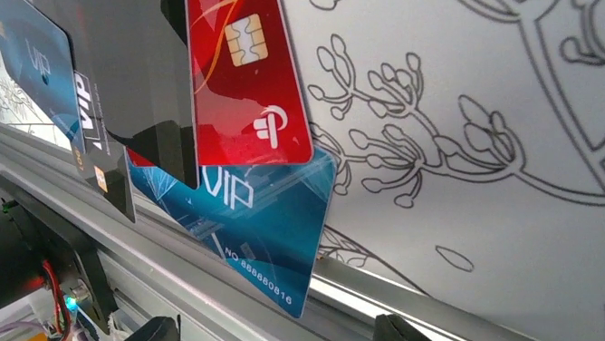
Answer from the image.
**Question:** In a per-half count of items, which half's total, right or left, does the black VIP card at pixel 134,9 add to?
**Answer:** Left.

**Question:** Suppose the black VIP card at pixel 134,9 is pushed on its right side, camera view. Does it slide toward the blue VIP card at pixel 254,211?
**Answer:** No.

**Question:** If you convert top-origin pixel y to y-up coordinates using y' = height - y, which has the smaller y', the blue VIP card at pixel 254,211 or the black VIP card at pixel 134,9?
**Answer:** The blue VIP card.

**Question:** If each object's y is its pixel distance from the top edge of the image, which is nearer zero, the black VIP card at pixel 134,9 or the blue VIP card at pixel 254,211?
**Answer:** The black VIP card.

